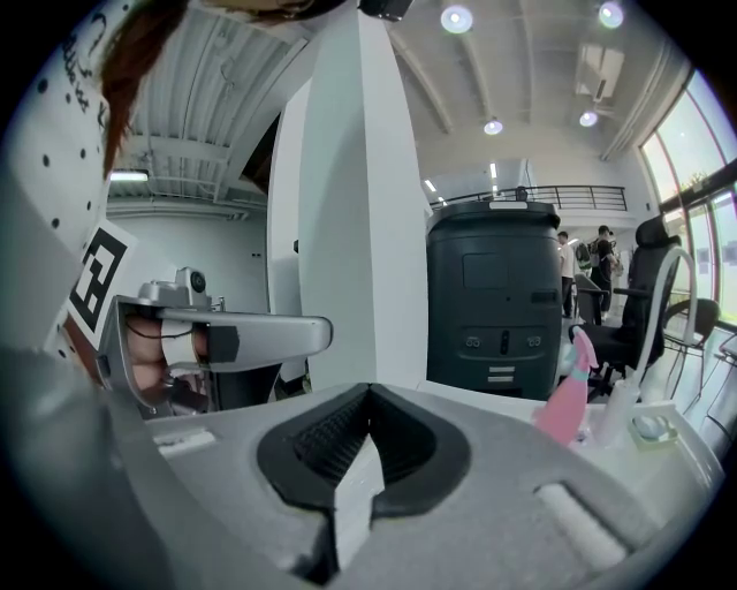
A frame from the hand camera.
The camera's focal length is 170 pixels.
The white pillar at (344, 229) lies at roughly 10.8 inches from the camera.
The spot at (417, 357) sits 15.5 inches from the camera.
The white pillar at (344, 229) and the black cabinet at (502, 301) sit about 21.9 inches from each other.
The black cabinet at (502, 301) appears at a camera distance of 19.9 inches.
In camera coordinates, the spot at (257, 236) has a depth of 123.8 inches.
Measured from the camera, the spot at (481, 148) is 142.1 inches away.
